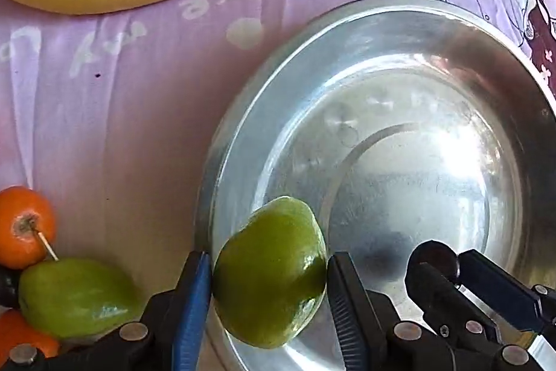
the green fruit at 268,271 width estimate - 2 inches
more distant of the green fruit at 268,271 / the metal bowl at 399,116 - the metal bowl
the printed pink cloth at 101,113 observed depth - 6 inches
